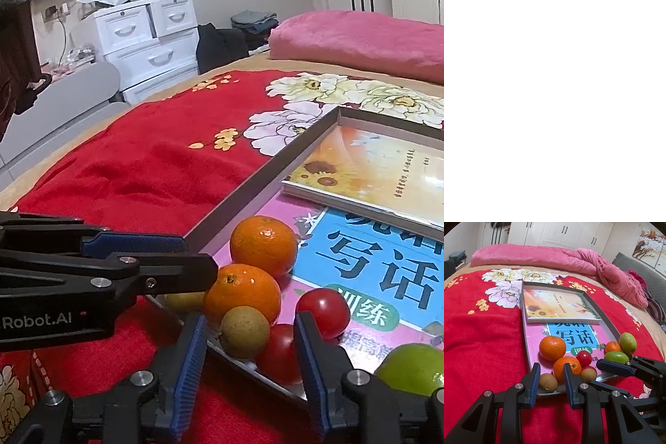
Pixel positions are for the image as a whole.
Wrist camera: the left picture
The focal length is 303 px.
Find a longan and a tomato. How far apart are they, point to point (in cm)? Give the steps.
Longan: pixel (244, 331), depth ≈ 12.3 cm
Tomato: pixel (280, 356), depth ≈ 12.8 cm
Gap in the image plane ≈ 2.1 cm
Depth gap = 12.8 - 12.3 = 0.5 cm
Total distance = sqrt(gap in the image plane^2 + depth gap^2) = sqrt(2.1^2 + 0.5^2) = 2.2 cm
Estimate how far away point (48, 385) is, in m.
0.148
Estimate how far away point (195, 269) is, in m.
0.136
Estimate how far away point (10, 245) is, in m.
0.114
